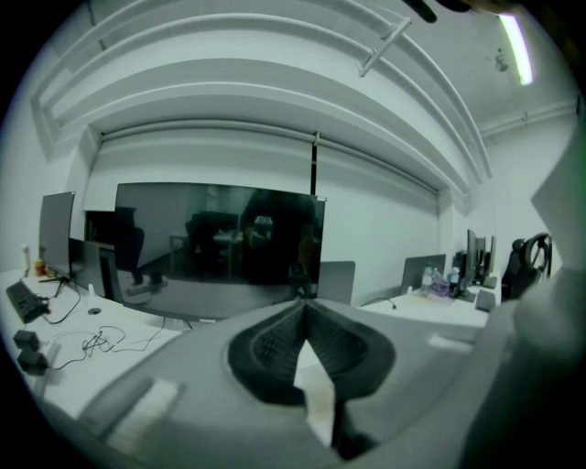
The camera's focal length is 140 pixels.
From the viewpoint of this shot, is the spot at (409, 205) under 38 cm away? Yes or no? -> no
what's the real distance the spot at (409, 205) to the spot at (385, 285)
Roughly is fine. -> about 63 cm
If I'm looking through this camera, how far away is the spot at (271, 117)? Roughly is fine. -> about 52 cm
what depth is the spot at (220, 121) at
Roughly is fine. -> about 49 cm
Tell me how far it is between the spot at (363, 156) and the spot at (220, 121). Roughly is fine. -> about 79 cm
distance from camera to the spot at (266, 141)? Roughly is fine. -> about 59 cm
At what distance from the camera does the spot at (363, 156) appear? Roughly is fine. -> about 71 cm
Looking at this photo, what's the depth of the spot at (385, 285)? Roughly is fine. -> about 84 cm
